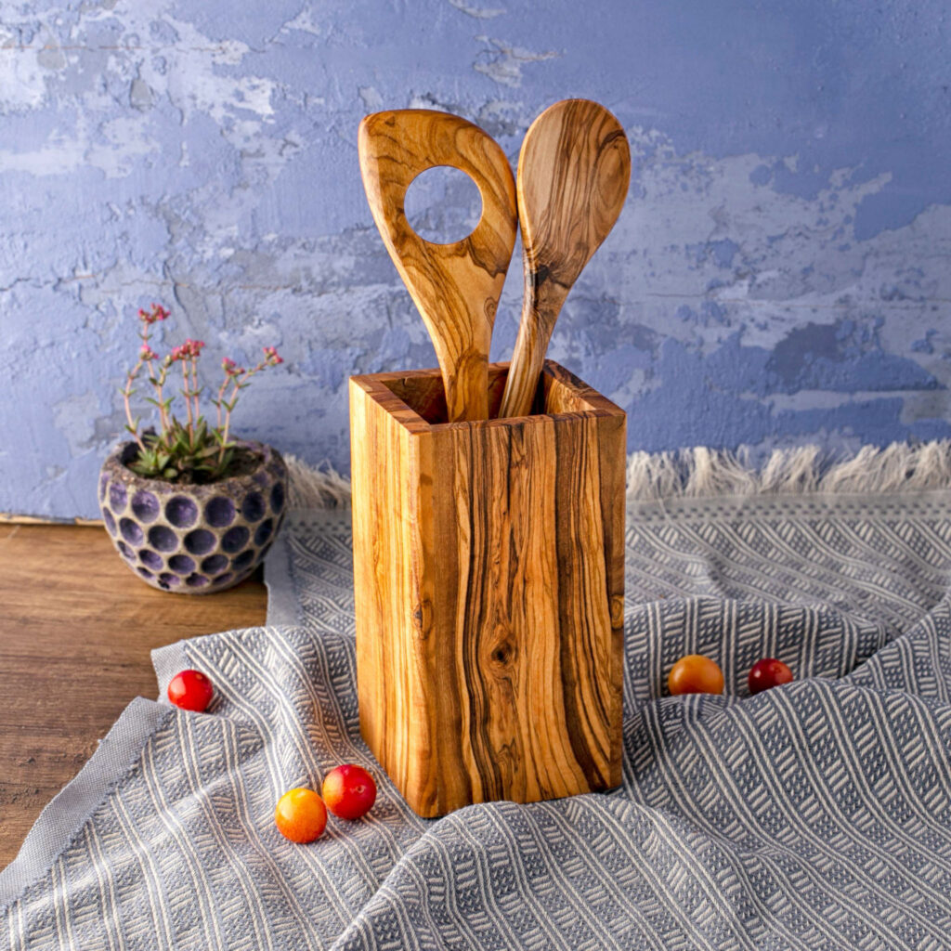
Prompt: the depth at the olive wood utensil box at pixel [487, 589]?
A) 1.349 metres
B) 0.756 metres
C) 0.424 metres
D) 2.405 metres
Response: B

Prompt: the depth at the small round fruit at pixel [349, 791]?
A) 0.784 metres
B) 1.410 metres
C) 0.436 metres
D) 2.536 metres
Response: A

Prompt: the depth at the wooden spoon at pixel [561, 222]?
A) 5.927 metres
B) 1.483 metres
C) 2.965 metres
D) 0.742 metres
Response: D

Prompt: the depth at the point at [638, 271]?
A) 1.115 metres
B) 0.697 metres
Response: A

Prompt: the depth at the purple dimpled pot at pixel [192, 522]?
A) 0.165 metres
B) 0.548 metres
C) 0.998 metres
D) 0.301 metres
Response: C

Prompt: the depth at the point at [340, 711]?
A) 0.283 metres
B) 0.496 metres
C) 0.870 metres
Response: C

